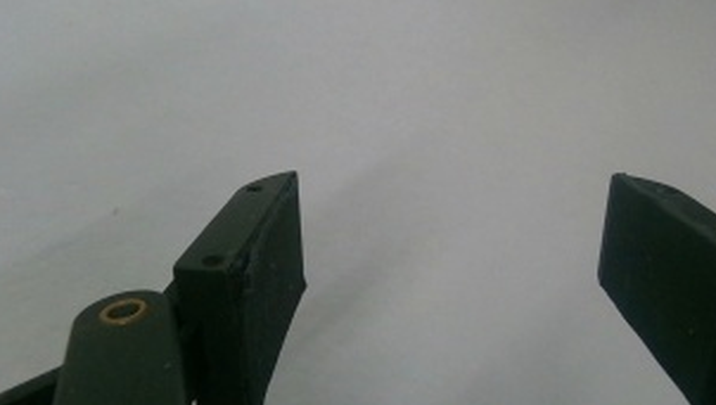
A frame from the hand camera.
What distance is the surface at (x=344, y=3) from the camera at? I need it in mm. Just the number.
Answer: 199
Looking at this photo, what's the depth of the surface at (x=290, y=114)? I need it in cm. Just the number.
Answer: 17.3
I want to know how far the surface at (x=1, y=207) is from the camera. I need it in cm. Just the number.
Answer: 14.2
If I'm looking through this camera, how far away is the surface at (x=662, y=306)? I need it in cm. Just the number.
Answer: 8.3
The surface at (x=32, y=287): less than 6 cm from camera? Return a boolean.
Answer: false
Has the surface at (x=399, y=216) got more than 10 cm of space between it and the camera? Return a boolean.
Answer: true
